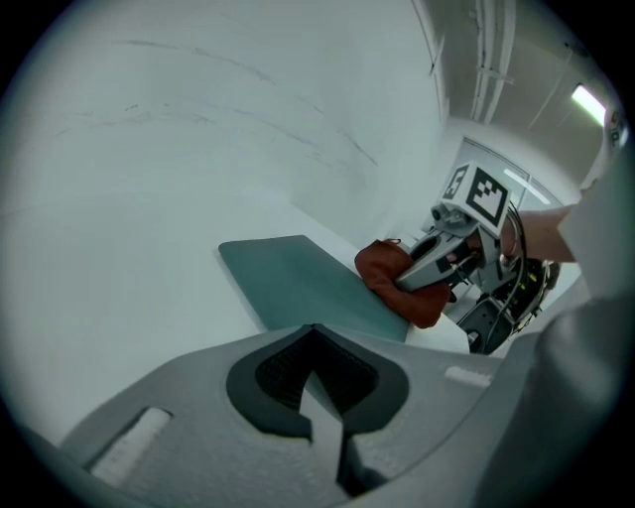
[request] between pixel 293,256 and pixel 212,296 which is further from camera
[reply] Pixel 293,256.
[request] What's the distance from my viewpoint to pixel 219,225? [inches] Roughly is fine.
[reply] Its depth is about 8 inches.
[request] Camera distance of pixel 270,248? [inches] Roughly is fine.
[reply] About 8 inches from the camera.
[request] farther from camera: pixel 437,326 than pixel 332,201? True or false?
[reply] false
